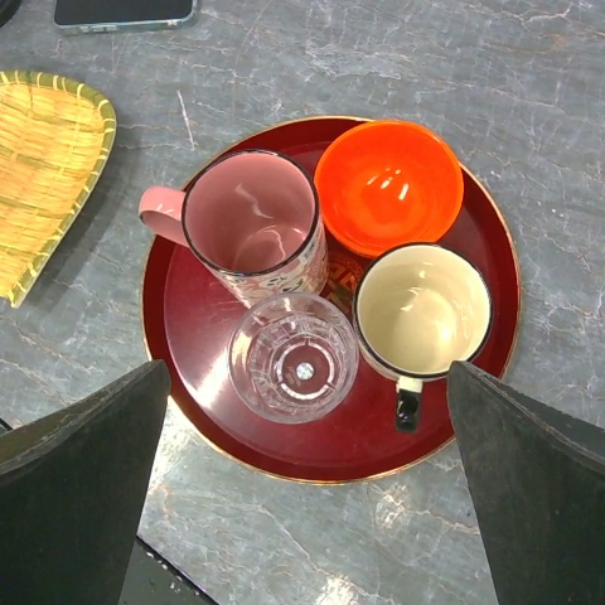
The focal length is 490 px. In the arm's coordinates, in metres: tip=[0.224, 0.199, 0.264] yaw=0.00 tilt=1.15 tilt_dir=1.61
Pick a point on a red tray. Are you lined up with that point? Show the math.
Red tray: at (356, 444)
Where the gripper would land, going straight down: (334, 409)
Offset right in the image ≈ 0.012 m
Offset up in the image ≈ -0.021 m
Image right, in the arm's axes = (cos(yaw), sin(yaw)) = (cos(0.00), sin(0.00)) = (1.000, 0.000)
Image up, in the arm's axes = (-sin(yaw), cos(yaw)) = (0.000, 1.000)
Move = offset right × image right + offset up × image up = 0.012 × (1.000, 0.000) + (-0.021) × (0.000, 1.000) = (0.012, -0.021) m
New position = tip + move = (0.224, 0.199) + (0.012, -0.021) = (0.236, 0.178) m
Distance to move = √(0.012² + (-0.021)²) = 0.024 m
Lined up (within 0.02 m)? 0.024 ≥ 0.02, so no
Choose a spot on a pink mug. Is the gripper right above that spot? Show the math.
Pink mug: at (246, 217)
Where the gripper would land, going straight down: (334, 409)
Offset right in the image ≈ -0.066 m
Offset up in the image ≈ 0.147 m
Image right, in the arm's axes = (cos(yaw), sin(yaw)) = (cos(0.00), sin(0.00)) = (1.000, 0.000)
Image up, in the arm's axes = (-sin(yaw), cos(yaw)) = (0.000, 1.000)
Move = offset right × image right + offset up × image up = -0.066 × (1.000, 0.000) + 0.147 × (0.000, 1.000) = (-0.066, 0.147) m
New position = tip + move = (0.224, 0.199) + (-0.066, 0.147) = (0.158, 0.346) m
Distance to move = √((-0.066)² + 0.147²) = 0.161 m
Lined up (within 0.02 m)? 0.161 ≥ 0.02, so no
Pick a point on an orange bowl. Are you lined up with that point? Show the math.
Orange bowl: at (388, 179)
Where the gripper would land, going straight down: (334, 409)
Offset right in the image ≈ 0.045 m
Offset up in the image ≈ 0.182 m
Image right, in the arm's axes = (cos(yaw), sin(yaw)) = (cos(0.00), sin(0.00)) = (1.000, 0.000)
Image up, in the arm's axes = (-sin(yaw), cos(yaw)) = (0.000, 1.000)
Move = offset right × image right + offset up × image up = 0.045 × (1.000, 0.000) + 0.182 × (0.000, 1.000) = (0.045, 0.182) m
New position = tip + move = (0.224, 0.199) + (0.045, 0.182) = (0.269, 0.381) m
Distance to move = √(0.045² + 0.182²) = 0.187 m
Lined up (within 0.02 m)? 0.187 ≥ 0.02, so no
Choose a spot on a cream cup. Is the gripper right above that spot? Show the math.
Cream cup: at (422, 301)
Where the gripper would land, going straight down: (334, 409)
Offset right in the image ≈ 0.068 m
Offset up in the image ≈ 0.087 m
Image right, in the arm's axes = (cos(yaw), sin(yaw)) = (cos(0.00), sin(0.00)) = (1.000, 0.000)
Image up, in the arm's axes = (-sin(yaw), cos(yaw)) = (0.000, 1.000)
Move = offset right × image right + offset up × image up = 0.068 × (1.000, 0.000) + 0.087 × (0.000, 1.000) = (0.068, 0.087) m
New position = tip + move = (0.224, 0.199) + (0.068, 0.087) = (0.292, 0.286) m
Distance to move = √(0.068² + 0.087²) = 0.110 m
Lined up (within 0.02 m)? 0.110 ≥ 0.02, so no
